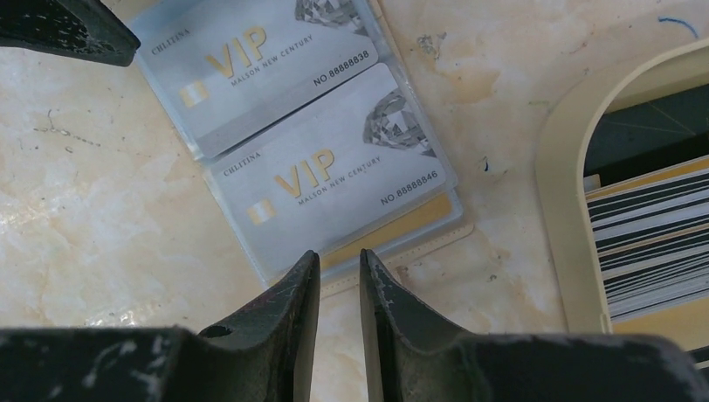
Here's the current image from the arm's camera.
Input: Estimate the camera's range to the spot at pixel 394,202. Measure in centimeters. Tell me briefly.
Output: Roughly 15.4 cm.
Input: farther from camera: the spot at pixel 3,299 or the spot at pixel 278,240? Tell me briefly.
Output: The spot at pixel 3,299 is farther.
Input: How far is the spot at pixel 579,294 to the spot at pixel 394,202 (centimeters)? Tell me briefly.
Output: Just about 8.3 cm.
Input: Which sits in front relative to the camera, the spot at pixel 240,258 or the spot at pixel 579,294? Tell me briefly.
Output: Should be the spot at pixel 579,294.
